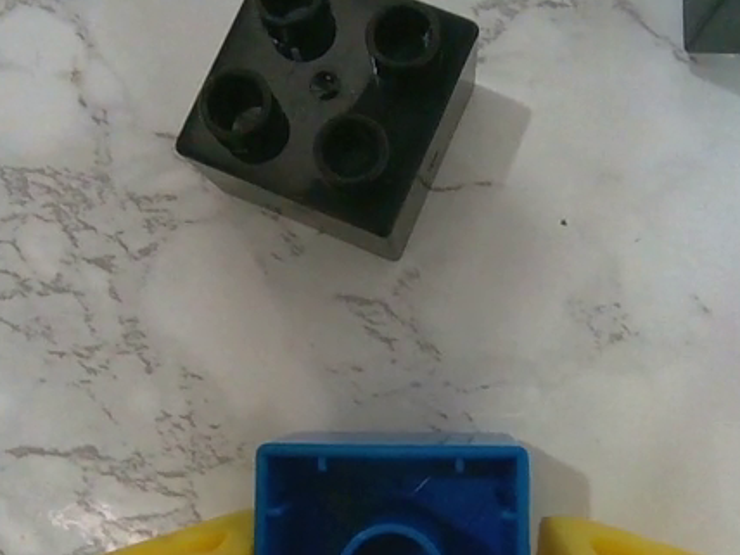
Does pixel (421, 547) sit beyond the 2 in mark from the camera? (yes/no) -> Yes
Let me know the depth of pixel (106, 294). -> 10.9 cm.
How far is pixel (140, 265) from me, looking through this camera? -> The camera is 11.0 cm from pixel (140, 265).
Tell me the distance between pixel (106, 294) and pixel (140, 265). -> I get 0.7 cm.
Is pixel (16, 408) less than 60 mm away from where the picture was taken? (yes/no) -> No
